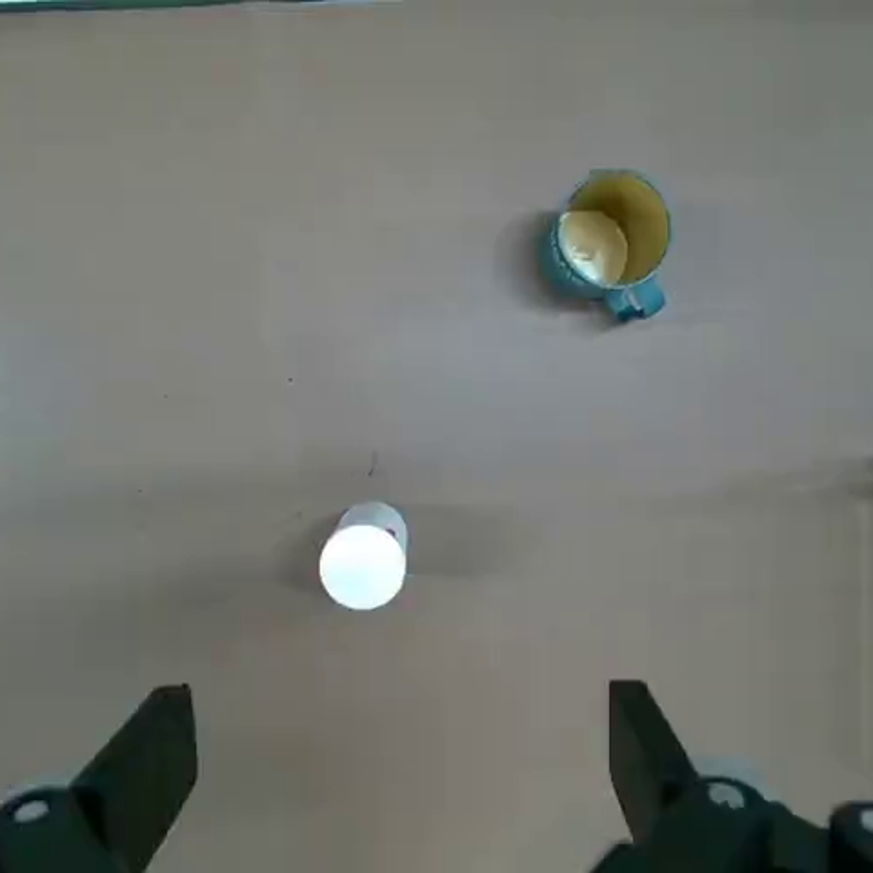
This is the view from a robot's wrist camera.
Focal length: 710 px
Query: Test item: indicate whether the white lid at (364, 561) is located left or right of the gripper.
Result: left
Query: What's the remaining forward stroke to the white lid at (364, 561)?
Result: about 31.1 centimeters
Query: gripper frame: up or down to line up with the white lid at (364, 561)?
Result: down
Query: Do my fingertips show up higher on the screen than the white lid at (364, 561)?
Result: no
